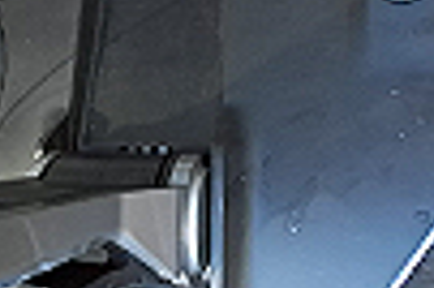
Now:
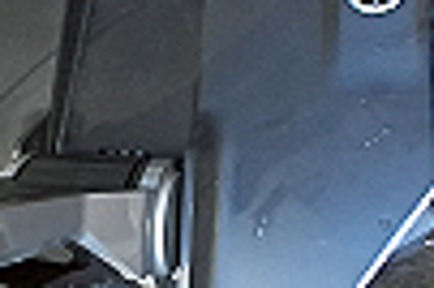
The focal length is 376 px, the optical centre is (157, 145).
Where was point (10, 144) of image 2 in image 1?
[32, 143]
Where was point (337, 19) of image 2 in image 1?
[365, 7]
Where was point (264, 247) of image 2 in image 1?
[298, 243]
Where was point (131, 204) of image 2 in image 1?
[162, 201]
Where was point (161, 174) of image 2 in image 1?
[191, 169]
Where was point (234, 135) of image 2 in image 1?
[261, 129]
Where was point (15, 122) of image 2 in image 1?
[34, 122]
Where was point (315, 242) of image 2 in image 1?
[350, 237]
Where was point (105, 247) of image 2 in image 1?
[142, 246]
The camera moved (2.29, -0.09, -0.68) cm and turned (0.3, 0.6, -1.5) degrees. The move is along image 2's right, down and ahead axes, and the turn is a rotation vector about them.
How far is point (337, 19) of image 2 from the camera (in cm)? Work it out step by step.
Match in image 1: (365, 7)
Lens distortion: small
With the camera's turn undone = (365, 7) rotated by (-0.3, -0.6, 1.5) degrees = (363, 15)
Shift in x = 363 - 337 = 26 px
Pixels from centre = 363 - 157 = 206 px
Depth = (focal length * move right - pixels from centre * move ahead) / shift = (376 * 2.29 - 206 * (-0.68)) / 26 = (861.04 - (-140.08)) / 26 = 1001.12 / 26 = 38.5 cm
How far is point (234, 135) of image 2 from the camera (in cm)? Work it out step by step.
Match in image 1: (261, 129)
Lens distortion: small
With the camera's turn undone = (261, 129) rotated by (-0.3, -0.6, 1.5) degrees = (257, 134)
Shift in x = 257 - 234 = 23 px
Pixels from centre = 257 - 157 = 100 px
Depth = (focal length * move right - pixels from centre * move ahead) / shift = (376 * 2.29 - 100 * (-0.68)) / 23 = (861.04 - (-68)) / 23 = 929.04 / 23 = 40.4 cm
